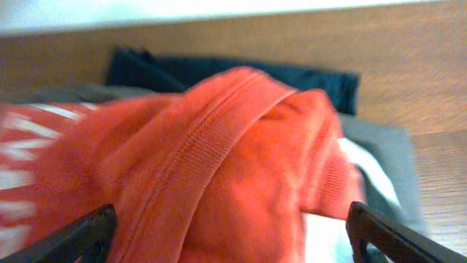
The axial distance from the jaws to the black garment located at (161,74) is 16.3 cm.
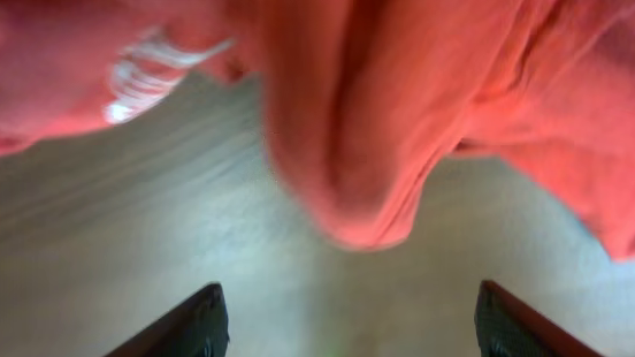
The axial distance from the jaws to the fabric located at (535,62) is 4.2 cm.
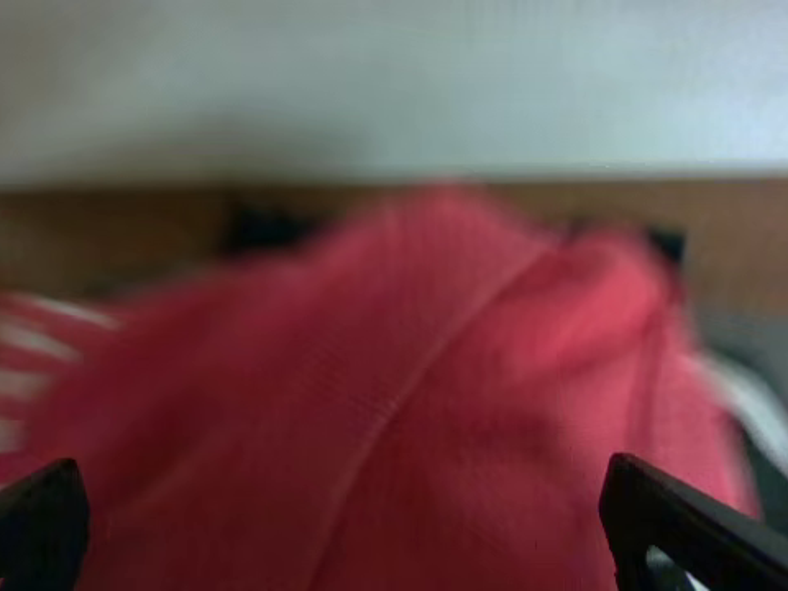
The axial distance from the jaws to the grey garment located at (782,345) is 14.9 cm.
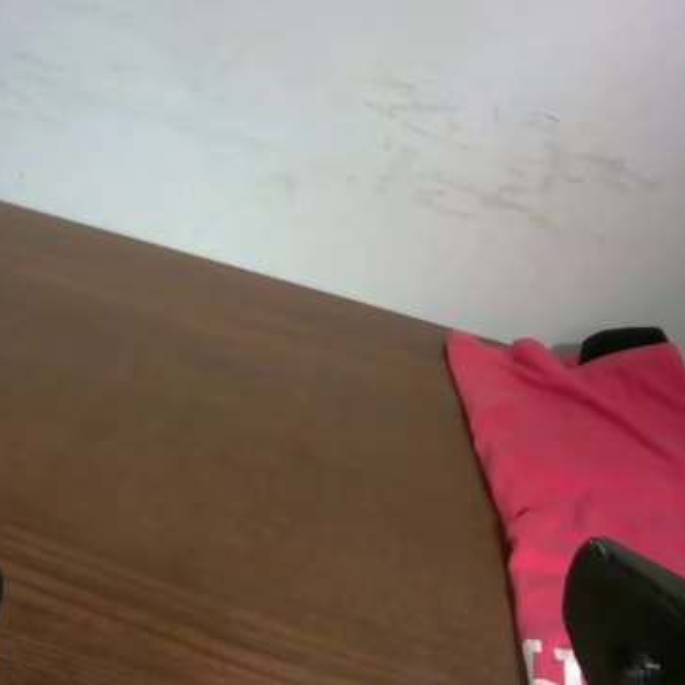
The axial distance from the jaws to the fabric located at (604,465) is 29.4 cm.
